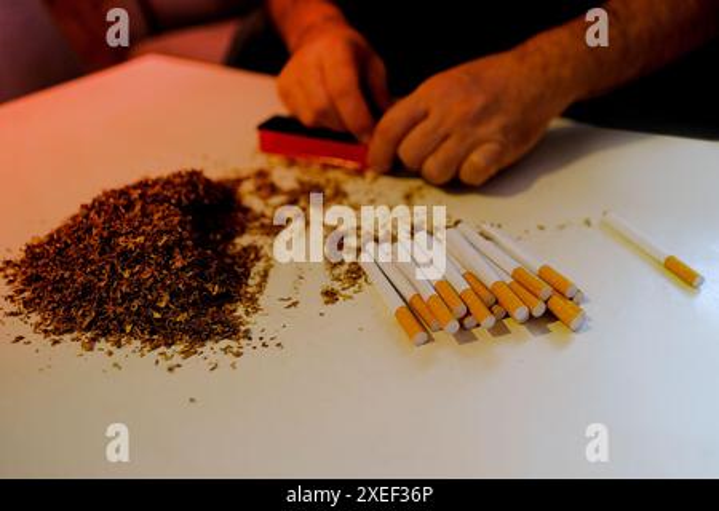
depth at the unfilled cigarette tube seen at [654, 251] (cm) = 53.6
